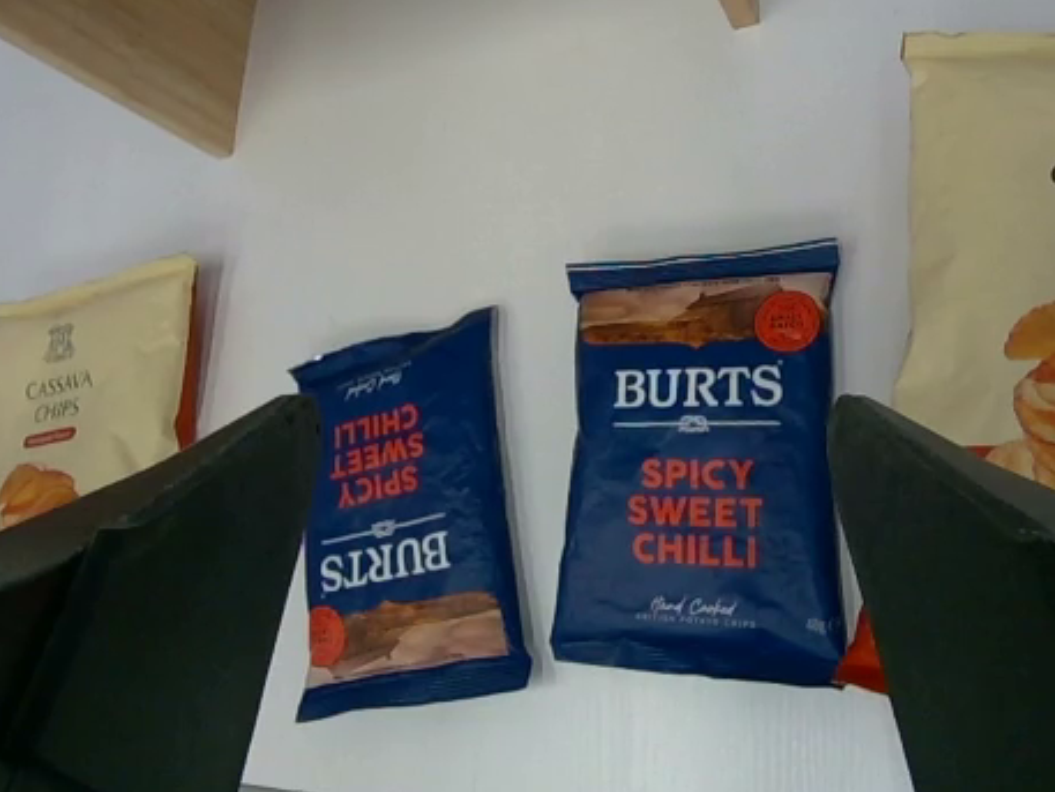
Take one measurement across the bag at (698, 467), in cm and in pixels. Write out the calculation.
True span ~ 19.0 cm
Endpoints: (698, 257), (698, 673)
Span in pixels = 673 - 257 = 416 px
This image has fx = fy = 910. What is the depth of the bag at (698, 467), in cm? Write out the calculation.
Distance = focal length * true span / span in pixels = 910 * 19.0 / 416 = 41.6 cm
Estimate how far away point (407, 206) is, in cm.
56.1
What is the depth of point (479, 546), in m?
0.448
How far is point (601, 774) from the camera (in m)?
0.410
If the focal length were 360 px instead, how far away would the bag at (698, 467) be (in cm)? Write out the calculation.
Distance = focal length * true span / span in pixels = 360 * 19.0 / 416 = 16.4 cm
